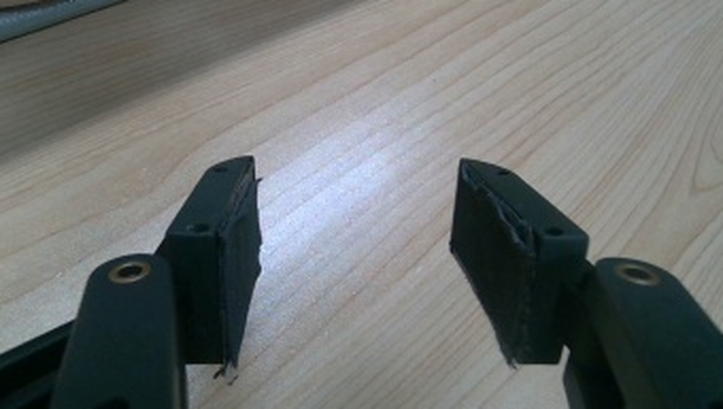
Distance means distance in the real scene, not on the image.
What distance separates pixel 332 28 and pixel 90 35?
0.094m

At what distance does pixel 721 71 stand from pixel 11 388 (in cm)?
33.0

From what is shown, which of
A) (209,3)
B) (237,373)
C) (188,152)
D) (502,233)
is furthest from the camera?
(209,3)

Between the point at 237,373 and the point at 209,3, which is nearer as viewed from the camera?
the point at 237,373

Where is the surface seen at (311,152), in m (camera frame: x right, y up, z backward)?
(-0.018, 0.019, -0.163)

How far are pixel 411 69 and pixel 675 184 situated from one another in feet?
0.408

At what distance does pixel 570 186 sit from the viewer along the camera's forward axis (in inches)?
7.51

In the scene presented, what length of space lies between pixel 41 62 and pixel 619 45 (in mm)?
264

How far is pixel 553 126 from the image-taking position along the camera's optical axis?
205 mm

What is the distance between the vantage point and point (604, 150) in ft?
0.677

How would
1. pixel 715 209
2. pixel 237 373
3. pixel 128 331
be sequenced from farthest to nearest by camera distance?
pixel 715 209 > pixel 237 373 > pixel 128 331

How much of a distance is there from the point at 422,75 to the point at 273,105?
67 millimetres

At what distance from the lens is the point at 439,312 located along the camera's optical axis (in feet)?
0.487

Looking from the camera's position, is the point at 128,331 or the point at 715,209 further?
the point at 715,209

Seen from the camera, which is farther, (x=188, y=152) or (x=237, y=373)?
(x=188, y=152)

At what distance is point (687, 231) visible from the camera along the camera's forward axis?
0.646 ft

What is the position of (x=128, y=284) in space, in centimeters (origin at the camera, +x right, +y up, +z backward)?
(-3.6, -1.2, -6.8)

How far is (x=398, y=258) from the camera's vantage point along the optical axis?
0.153m

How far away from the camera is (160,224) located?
0.136m

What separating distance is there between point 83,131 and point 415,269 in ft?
0.383

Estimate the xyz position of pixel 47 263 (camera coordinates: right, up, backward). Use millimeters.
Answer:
(-87, -16, -121)

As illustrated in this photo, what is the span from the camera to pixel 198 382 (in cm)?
11.9

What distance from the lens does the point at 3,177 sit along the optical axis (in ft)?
0.420
